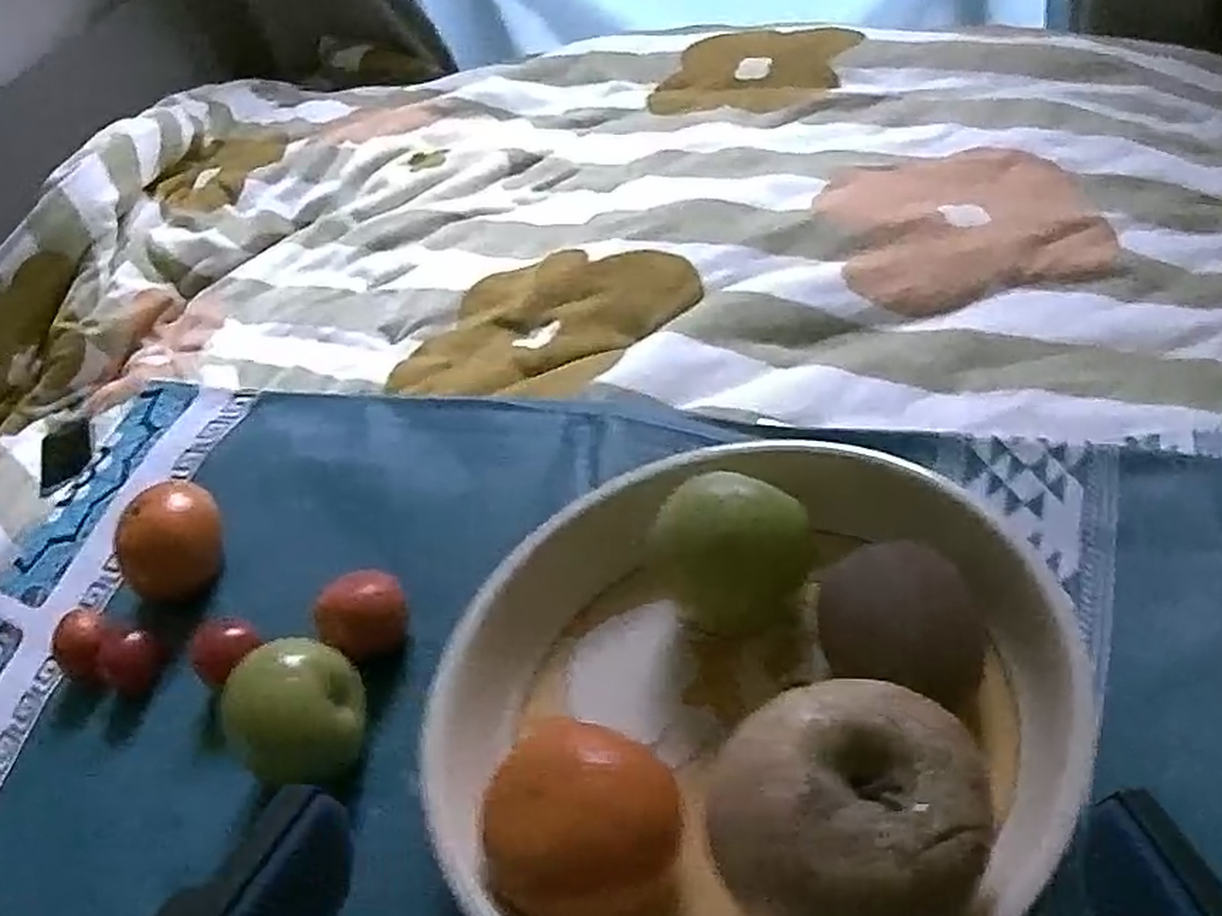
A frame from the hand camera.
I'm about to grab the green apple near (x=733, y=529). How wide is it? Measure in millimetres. 52
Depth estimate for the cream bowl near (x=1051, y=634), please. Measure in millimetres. 241
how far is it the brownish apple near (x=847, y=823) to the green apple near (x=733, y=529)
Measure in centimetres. 10.7
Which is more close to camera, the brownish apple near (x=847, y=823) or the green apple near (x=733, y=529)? brownish apple
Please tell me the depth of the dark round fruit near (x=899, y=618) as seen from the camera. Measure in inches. 9.6
